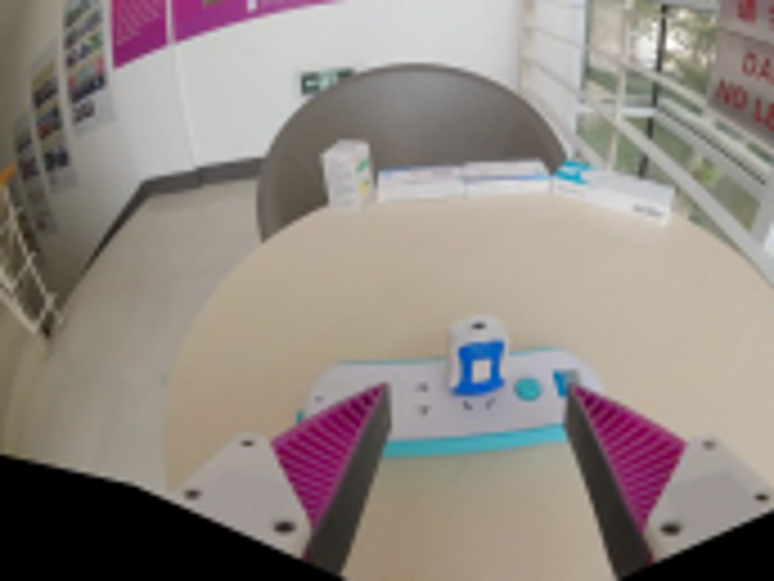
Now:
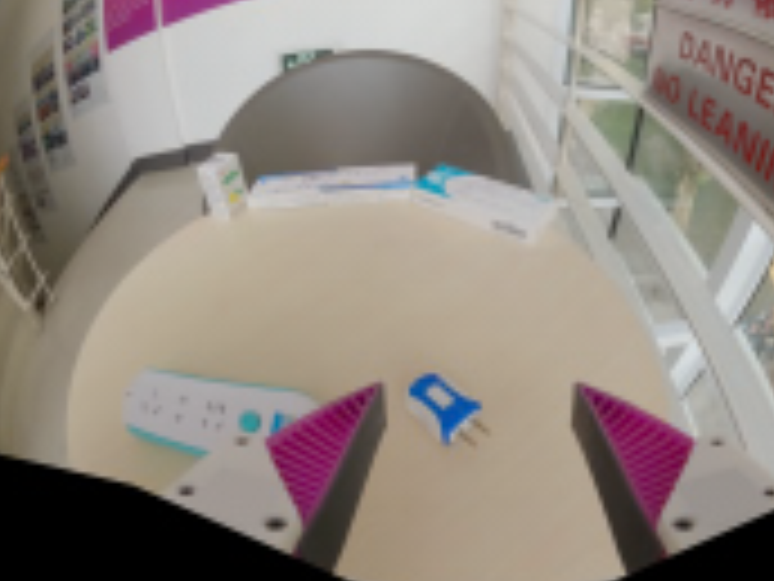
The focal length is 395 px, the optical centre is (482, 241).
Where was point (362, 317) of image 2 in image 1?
[562, 285]
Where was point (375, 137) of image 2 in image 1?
[434, 148]
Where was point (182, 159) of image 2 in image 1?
[194, 182]
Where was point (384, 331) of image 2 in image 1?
[588, 294]
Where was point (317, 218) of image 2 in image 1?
[464, 206]
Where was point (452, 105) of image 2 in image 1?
[508, 118]
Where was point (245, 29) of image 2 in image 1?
[263, 47]
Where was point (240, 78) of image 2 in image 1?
[258, 98]
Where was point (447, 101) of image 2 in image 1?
[503, 113]
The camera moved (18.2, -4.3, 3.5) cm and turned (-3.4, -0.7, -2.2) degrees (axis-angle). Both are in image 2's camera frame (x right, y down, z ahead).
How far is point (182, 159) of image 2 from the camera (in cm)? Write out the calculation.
Same point in image 1: (194, 182)
Lens distortion: too large to triangulate
Estimated depth ~ 222.0 cm
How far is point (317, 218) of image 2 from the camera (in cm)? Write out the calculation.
Same point in image 1: (464, 206)
Lens distortion: too large to triangulate
Estimated depth ~ 43.9 cm
